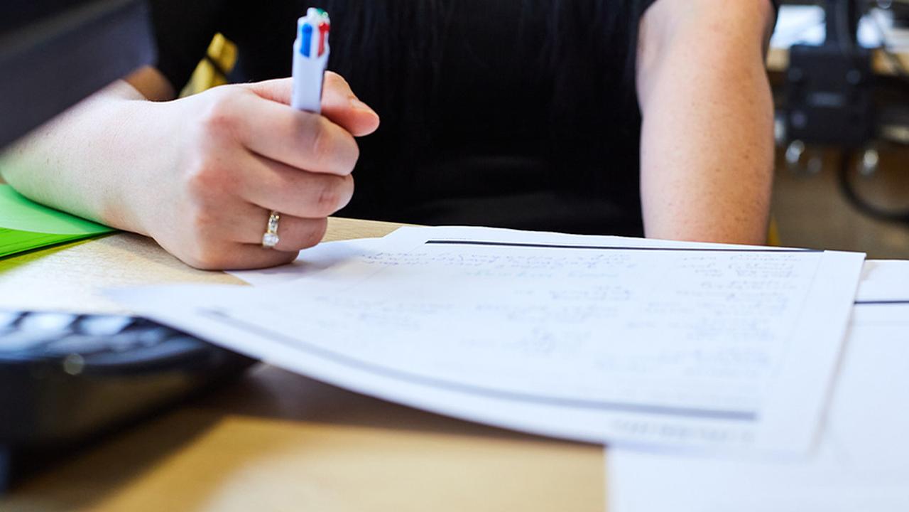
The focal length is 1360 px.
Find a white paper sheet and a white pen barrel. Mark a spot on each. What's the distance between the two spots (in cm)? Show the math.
White paper sheet: pixel (561, 331), depth ≈ 47.5 cm
White pen barrel: pixel (307, 84), depth ≈ 53.1 cm
Difference in the image plane ≈ 13.3 cm
Depth difference = 53.1 − 47.5 = 5.6 cm
Straight-line distance = √(difference in the image plane² + depth difference²) = √(13.3² + 5.6²) = 14.4 cm
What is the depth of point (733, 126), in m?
0.72
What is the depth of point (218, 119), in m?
0.55
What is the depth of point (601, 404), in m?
0.43
